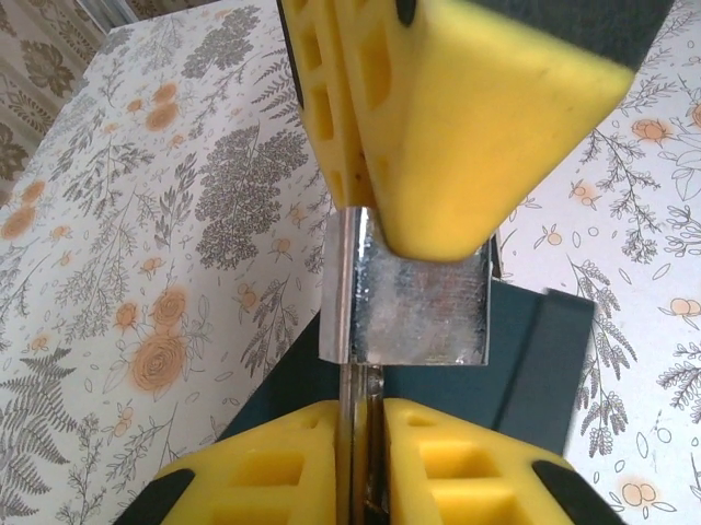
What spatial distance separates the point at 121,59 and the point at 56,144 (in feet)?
0.487

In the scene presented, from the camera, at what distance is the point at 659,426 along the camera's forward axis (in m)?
0.202

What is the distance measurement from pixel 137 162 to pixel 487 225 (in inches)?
17.37

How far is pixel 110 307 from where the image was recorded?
33.9cm

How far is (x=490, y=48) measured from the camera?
0.051m

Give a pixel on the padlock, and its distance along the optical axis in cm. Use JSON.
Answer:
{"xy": [422, 312], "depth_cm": 7.4}

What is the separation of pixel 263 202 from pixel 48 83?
41.6cm

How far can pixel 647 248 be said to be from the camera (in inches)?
9.63

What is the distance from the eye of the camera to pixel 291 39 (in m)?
0.089

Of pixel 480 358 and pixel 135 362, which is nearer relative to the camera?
pixel 480 358

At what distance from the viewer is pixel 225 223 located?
350 millimetres

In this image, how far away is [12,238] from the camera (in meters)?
0.422

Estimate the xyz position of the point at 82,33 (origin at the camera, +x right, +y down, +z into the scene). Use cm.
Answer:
(-38.1, -32.3, 59.2)

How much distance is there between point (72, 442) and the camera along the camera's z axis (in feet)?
0.943

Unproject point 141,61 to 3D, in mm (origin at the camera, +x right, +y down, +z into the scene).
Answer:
(-267, -253, 530)

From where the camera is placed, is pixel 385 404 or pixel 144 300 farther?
pixel 144 300

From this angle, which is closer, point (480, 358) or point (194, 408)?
point (480, 358)
